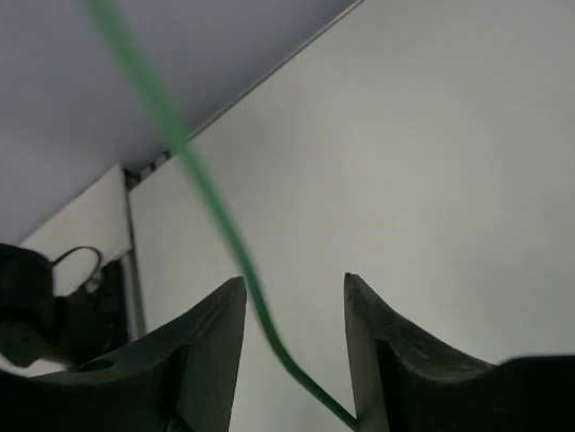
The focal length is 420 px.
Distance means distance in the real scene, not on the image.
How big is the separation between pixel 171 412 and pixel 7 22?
1.878 feet

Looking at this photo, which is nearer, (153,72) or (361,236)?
(361,236)

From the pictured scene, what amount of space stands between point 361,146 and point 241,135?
6.85 inches

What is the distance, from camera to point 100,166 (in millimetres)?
635

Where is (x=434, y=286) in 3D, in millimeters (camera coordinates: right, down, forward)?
(104, 50, 289)

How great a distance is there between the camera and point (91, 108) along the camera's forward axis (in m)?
0.576

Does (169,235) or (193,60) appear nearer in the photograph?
(169,235)

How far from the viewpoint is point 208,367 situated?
89mm

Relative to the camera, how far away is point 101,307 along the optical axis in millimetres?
480

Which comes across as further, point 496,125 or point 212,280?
point 212,280

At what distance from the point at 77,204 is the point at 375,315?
635mm

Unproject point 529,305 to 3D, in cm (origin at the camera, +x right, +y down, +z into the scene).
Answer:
(15.1, 5.6, 25.0)

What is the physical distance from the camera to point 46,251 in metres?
0.620

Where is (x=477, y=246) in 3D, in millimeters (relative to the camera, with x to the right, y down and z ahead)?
(134, 21, 287)

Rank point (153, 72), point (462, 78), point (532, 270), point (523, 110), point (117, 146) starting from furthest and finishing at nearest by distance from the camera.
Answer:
point (117, 146)
point (153, 72)
point (462, 78)
point (523, 110)
point (532, 270)

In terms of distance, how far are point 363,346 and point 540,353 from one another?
0.670 ft

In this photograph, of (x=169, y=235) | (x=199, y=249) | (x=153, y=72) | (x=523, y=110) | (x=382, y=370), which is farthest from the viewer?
(x=153, y=72)

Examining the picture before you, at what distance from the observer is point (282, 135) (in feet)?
1.542

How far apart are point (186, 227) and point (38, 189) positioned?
29.6 cm

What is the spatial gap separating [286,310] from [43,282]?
22.6 cm

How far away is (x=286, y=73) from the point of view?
52.9cm

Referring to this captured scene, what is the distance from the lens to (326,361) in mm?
305

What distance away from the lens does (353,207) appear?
1.198 feet
